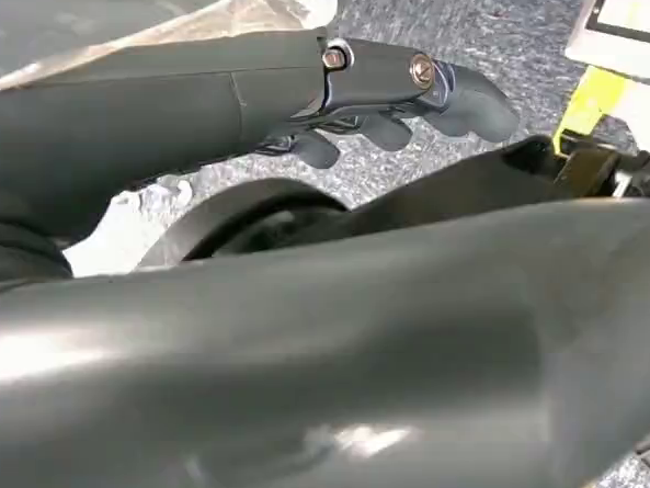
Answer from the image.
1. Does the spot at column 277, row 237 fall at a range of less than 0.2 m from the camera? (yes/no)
Yes.
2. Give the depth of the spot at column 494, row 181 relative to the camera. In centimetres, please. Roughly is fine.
17 cm.
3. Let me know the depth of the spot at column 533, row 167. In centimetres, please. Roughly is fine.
20 cm.
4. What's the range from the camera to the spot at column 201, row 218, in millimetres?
159 mm.
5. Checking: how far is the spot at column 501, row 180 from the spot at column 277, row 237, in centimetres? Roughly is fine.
9 cm.
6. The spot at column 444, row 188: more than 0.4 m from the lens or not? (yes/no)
No.
